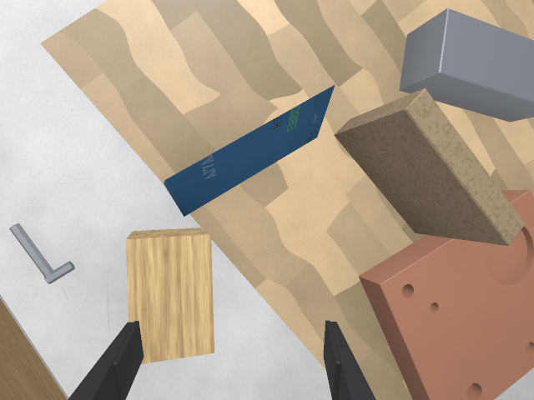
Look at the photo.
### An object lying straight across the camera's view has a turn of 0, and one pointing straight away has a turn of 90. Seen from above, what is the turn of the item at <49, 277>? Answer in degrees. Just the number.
58

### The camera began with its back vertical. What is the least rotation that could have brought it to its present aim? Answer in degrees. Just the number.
74

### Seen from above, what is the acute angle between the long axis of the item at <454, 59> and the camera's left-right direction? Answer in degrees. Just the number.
9

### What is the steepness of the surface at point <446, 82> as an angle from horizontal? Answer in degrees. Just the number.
90

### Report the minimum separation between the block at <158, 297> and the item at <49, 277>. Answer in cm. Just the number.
3

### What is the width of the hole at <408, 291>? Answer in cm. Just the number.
1

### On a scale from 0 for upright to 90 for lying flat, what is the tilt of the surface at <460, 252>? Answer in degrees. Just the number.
90

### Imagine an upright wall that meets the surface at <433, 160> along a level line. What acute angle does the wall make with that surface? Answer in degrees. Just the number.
0

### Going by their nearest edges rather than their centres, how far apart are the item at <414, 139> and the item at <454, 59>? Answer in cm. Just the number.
5

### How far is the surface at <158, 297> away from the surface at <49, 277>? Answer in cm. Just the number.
7

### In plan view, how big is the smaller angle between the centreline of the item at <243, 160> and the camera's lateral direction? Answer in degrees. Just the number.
31

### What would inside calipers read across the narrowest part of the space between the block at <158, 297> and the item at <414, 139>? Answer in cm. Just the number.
11

